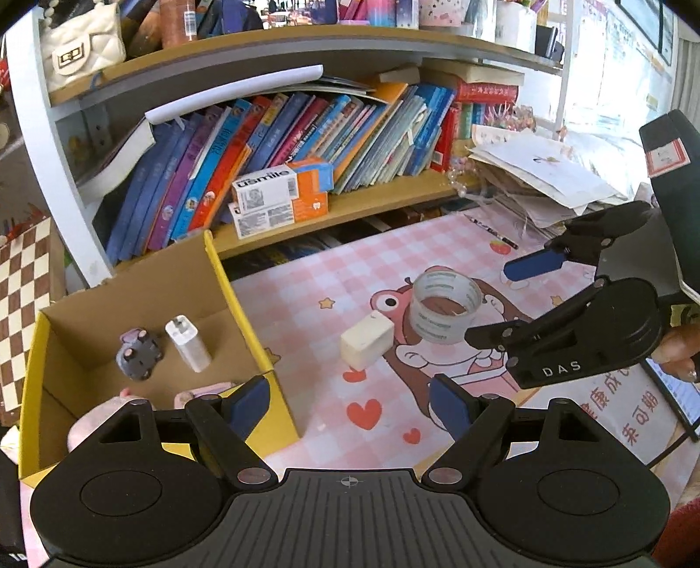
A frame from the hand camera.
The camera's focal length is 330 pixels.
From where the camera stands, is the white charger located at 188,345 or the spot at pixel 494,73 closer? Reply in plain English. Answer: The white charger located at 188,345 and the spot at pixel 494,73 differ in depth, and the closer of them is the white charger located at 188,345.
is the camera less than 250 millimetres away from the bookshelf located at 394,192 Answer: Nope.
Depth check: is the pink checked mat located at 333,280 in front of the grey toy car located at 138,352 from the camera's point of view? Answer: Nope.
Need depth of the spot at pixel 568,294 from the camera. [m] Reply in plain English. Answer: The distance from the camera to the spot at pixel 568,294 is 0.412 metres.
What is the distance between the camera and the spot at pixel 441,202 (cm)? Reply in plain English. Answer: The spot at pixel 441,202 lies at roughly 72.8 centimetres from the camera.
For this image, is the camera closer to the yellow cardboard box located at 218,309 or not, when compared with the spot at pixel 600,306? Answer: Nope.
